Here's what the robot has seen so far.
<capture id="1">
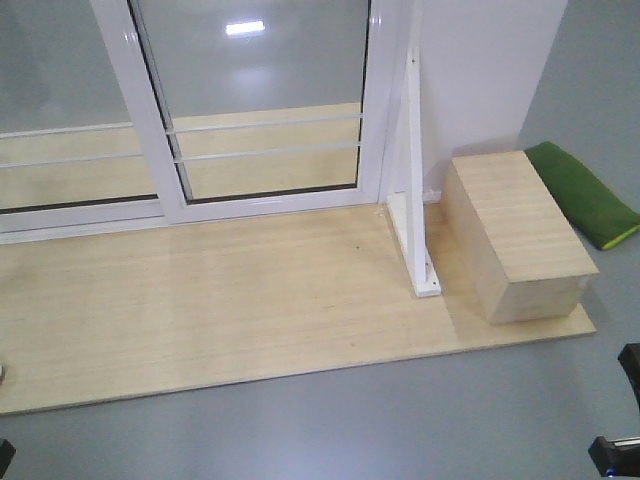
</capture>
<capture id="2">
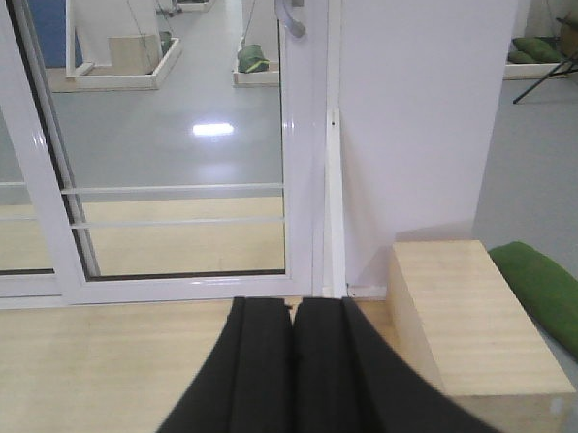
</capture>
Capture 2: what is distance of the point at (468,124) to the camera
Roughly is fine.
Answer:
Estimated at 117 cm.
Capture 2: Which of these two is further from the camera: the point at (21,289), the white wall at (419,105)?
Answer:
The point at (21,289) sits farther back.
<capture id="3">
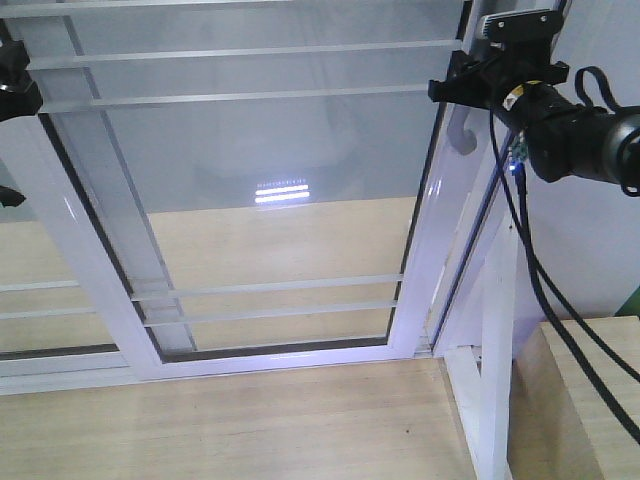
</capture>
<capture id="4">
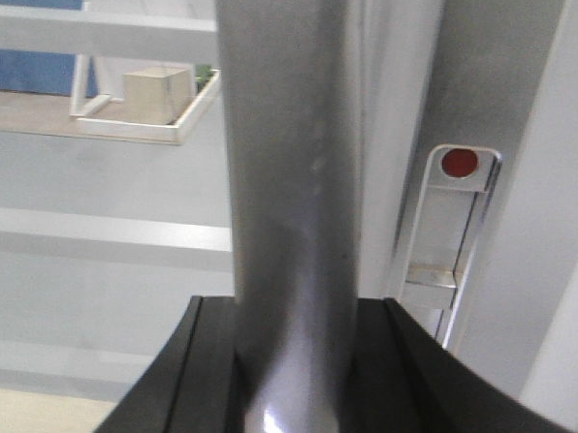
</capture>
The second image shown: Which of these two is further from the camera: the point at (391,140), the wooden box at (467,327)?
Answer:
The point at (391,140) is the farther one.
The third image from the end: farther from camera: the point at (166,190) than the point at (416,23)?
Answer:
yes
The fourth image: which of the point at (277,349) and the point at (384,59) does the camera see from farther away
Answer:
The point at (384,59) is farther.
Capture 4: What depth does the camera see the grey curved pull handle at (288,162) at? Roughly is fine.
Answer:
Roughly 7 cm from the viewpoint.
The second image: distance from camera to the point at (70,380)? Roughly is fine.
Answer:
Somewhere near 117 cm.
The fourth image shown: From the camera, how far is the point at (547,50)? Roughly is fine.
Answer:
Roughly 16 cm from the viewpoint.
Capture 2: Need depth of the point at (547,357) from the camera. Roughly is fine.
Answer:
I'd estimate 94 cm.
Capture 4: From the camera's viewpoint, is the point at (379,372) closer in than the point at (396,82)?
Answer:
yes
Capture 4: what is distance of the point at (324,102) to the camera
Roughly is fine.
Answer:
I'd estimate 6 cm.
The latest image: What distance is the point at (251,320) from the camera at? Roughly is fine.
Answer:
The point at (251,320) sits about 8 cm away.
